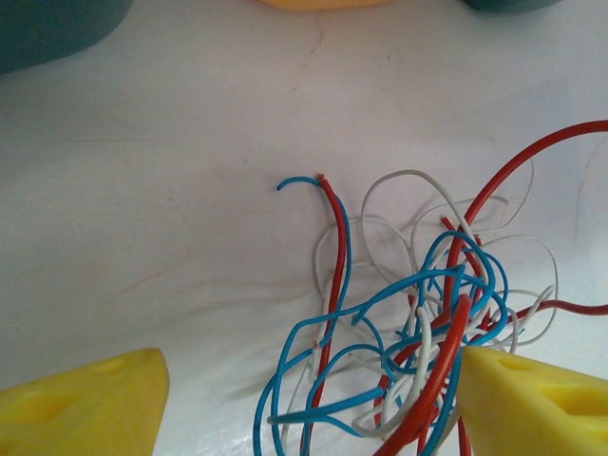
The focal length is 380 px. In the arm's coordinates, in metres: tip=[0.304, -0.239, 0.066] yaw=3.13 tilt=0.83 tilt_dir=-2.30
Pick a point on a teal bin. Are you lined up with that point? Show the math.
Teal bin: at (41, 30)
Going straight down, the gripper lands at: (231, 341)
Gap right in the picture ≈ -0.062 m
Gap up in the picture ≈ 0.075 m
Picture right, in the arm's axes = (cos(yaw), sin(yaw)) = (cos(3.13), sin(3.13)) = (-1.000, 0.012)
Picture up, in the arm's axes = (-sin(yaw), cos(yaw)) = (-0.012, -1.000)
Move = gap right × picture right + gap up × picture up = -0.062 × (-1.000, 0.012) + 0.075 × (-0.012, -1.000) = (0.061, -0.076) m
Goal = tip + move = (0.304, -0.239) + (0.061, -0.076) = (0.365, -0.315) m
Length of the move = √(0.061² + (-0.076)²) = 0.097 m
Lined up (within 0.02 m)? 0.097 ≥ 0.02, so no
